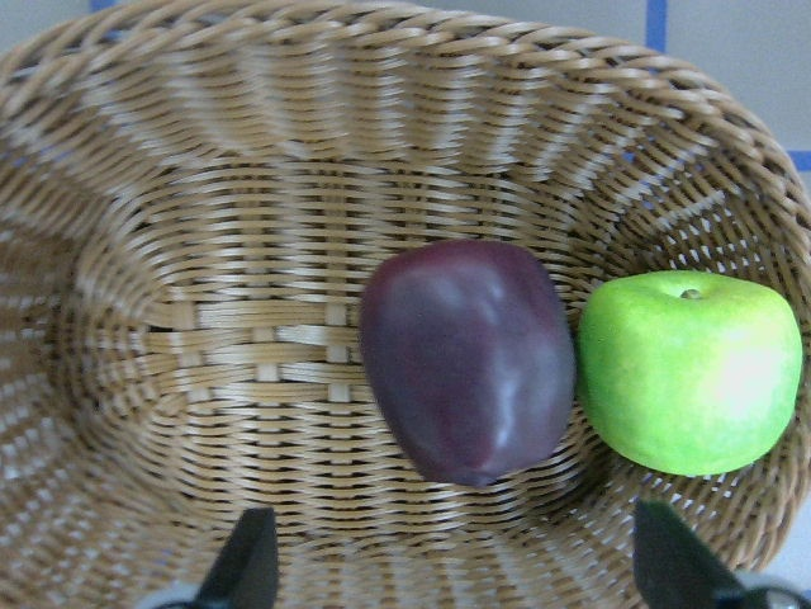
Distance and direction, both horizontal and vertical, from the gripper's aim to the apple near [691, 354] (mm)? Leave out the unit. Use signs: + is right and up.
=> [85, 36]
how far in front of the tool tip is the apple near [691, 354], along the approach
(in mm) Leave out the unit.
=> 45
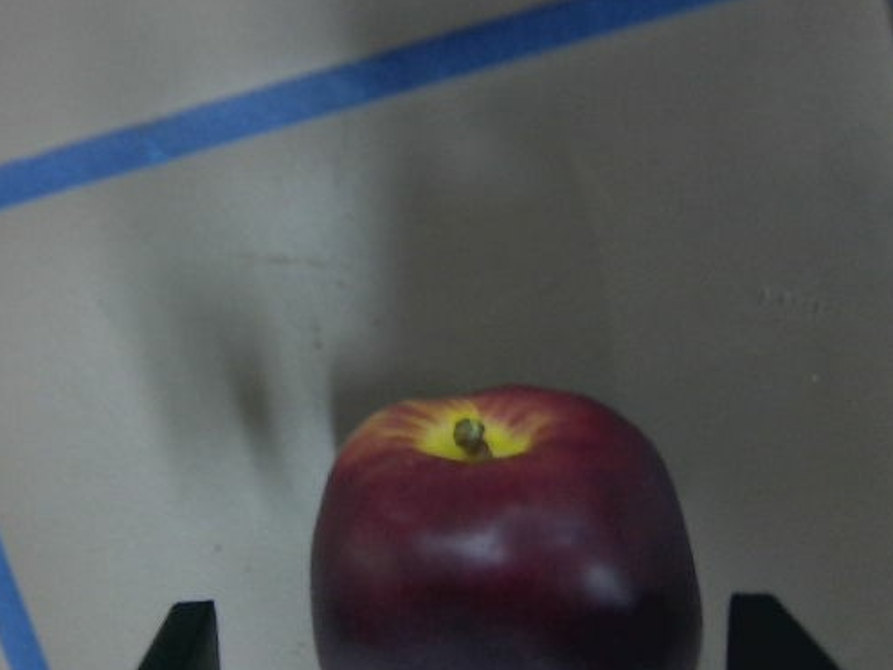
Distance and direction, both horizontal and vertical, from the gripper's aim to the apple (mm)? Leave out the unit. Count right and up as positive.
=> [5, 13]
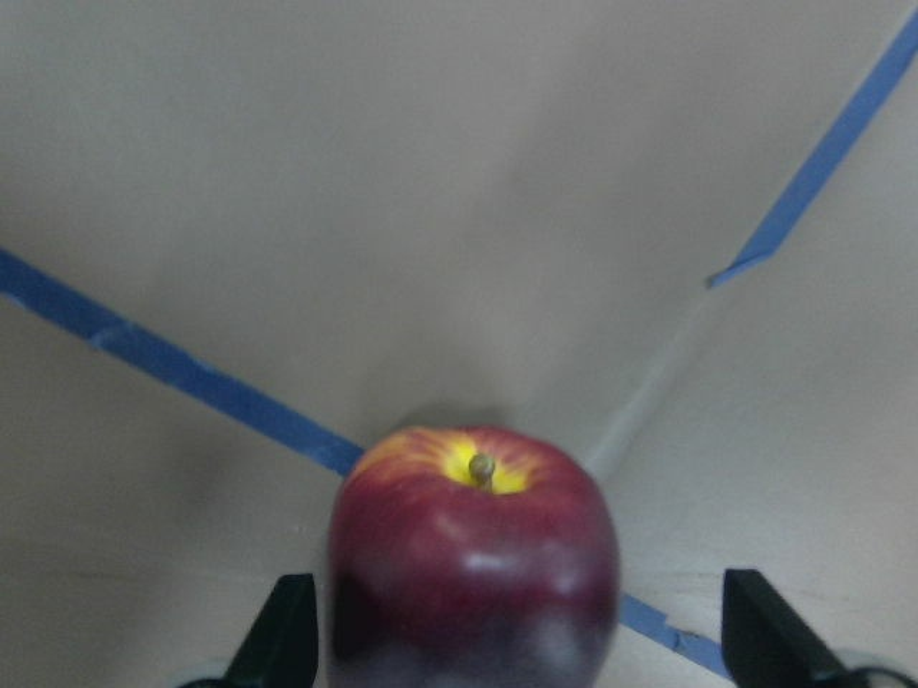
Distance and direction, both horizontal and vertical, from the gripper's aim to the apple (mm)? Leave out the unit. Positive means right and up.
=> [-10, 5]
